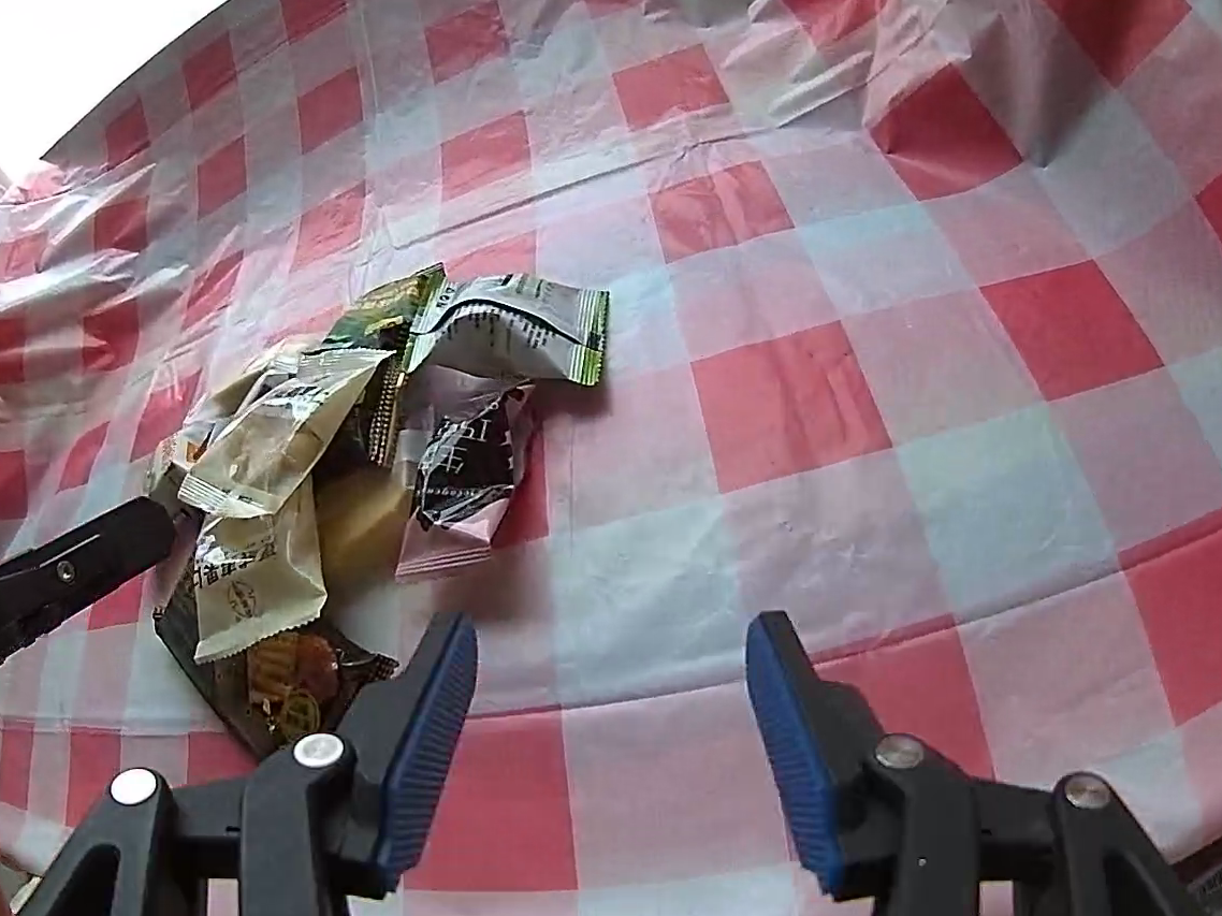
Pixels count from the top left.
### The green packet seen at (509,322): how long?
About 0.075 m

